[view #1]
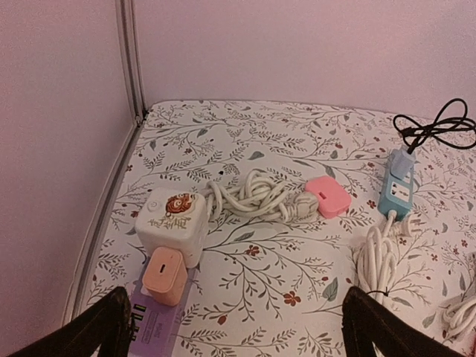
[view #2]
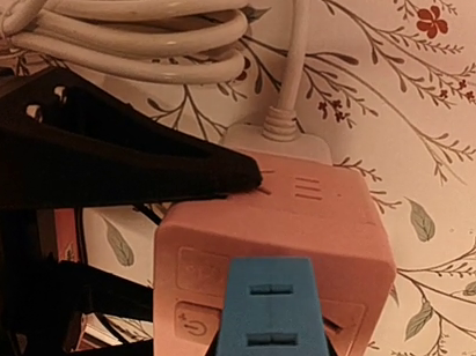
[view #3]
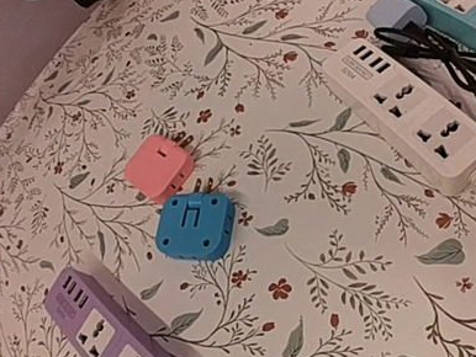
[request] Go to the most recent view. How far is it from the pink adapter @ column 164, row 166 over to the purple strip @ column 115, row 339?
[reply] 6 in
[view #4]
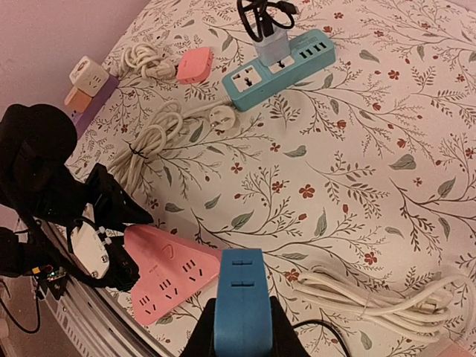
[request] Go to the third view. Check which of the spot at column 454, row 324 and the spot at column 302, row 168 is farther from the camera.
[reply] the spot at column 302, row 168
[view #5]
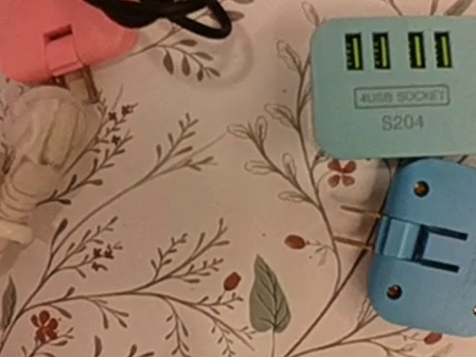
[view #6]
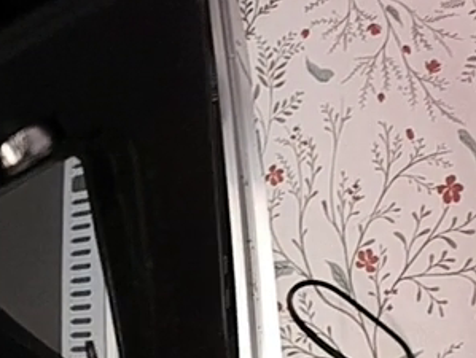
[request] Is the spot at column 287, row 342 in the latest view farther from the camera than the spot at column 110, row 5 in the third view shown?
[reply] no
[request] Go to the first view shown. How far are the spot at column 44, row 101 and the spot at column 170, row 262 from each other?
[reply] 9 in
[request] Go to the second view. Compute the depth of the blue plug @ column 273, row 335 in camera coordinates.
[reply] 3 in
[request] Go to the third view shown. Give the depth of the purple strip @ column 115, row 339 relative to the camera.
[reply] 12 in
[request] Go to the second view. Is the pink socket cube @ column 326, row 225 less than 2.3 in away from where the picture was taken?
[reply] no
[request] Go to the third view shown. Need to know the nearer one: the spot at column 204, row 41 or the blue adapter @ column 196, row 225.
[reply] the blue adapter @ column 196, row 225
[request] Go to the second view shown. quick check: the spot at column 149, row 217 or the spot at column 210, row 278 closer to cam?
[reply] the spot at column 210, row 278
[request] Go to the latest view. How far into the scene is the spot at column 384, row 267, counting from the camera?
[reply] 14 in
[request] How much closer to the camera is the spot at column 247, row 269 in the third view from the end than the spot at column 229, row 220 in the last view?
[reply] 12 in
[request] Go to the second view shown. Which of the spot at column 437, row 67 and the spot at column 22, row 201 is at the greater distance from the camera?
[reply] the spot at column 437, row 67
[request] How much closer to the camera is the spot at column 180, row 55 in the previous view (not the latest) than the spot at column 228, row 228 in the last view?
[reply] 8 in
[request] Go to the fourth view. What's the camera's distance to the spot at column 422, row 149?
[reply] 10 in
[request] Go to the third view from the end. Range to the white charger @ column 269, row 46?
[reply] 11 in
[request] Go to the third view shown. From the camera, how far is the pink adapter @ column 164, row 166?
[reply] 15 in
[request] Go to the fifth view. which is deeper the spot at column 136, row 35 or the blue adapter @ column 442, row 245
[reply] the spot at column 136, row 35
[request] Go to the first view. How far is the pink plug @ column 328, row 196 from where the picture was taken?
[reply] 14 in
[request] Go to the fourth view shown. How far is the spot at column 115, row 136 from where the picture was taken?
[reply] 17 in
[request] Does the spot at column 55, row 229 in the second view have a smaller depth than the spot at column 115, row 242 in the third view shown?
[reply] yes
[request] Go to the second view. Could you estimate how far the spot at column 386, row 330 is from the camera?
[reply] 8 in
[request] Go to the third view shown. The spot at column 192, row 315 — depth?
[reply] 13 in
